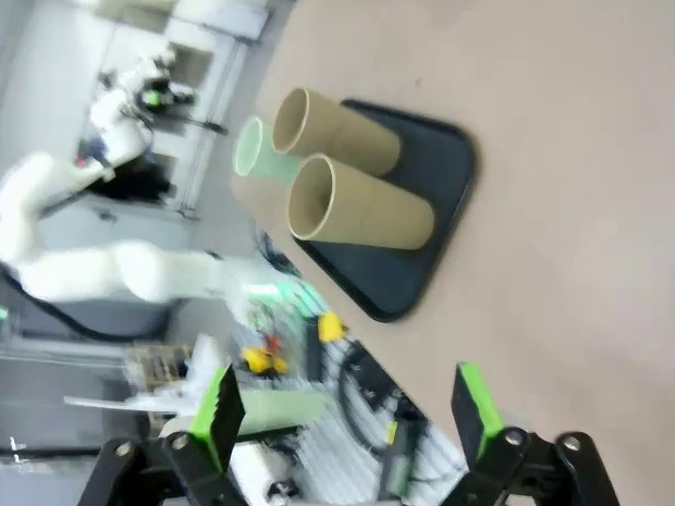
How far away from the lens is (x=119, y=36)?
3027 millimetres

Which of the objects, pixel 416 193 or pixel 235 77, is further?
pixel 235 77

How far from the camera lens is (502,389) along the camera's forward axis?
35.9 cm

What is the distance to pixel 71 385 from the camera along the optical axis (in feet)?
9.267

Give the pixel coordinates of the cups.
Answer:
(358, 206)

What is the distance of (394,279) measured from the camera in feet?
1.633

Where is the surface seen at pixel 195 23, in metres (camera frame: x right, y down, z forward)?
(-1.444, -2.339, 3.365)

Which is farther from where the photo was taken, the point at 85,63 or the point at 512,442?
the point at 85,63

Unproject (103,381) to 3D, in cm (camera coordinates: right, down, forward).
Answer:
(-219.0, 118.3, 311.0)

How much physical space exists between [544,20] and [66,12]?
13.652 feet

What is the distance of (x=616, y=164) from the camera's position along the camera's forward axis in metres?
0.289

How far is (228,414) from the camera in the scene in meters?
0.119

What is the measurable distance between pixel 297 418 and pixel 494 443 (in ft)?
2.457

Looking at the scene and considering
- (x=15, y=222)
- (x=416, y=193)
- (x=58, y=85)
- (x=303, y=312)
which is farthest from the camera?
(x=58, y=85)

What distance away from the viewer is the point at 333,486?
2.435ft

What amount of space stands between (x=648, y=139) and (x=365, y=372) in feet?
1.950

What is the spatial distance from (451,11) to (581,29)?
211 millimetres

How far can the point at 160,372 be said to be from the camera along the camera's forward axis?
3.171 m
